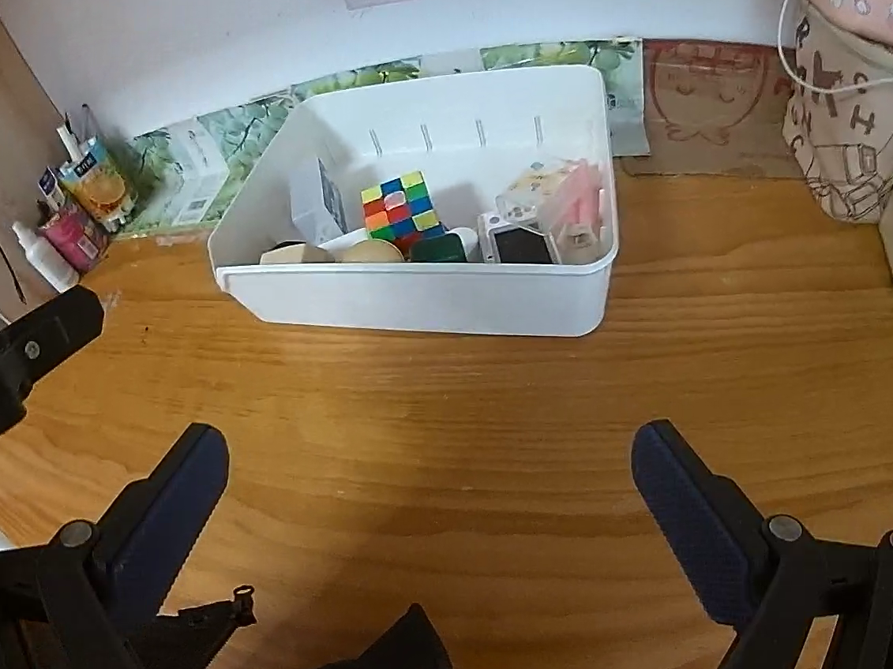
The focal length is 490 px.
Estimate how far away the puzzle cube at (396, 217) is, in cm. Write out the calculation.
Actual size: about 5.4 cm
Endpoints: (368, 230), (432, 203)
Size in pixels = sqrt((432 - 368)^2 + (230 - 203)^2) = 69 px
Distance = focal length * actual size / size in pixels = 490 * 5.4 / 69 = 38.3 cm
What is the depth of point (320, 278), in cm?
32.7
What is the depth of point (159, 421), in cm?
38.1
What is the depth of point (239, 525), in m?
0.304
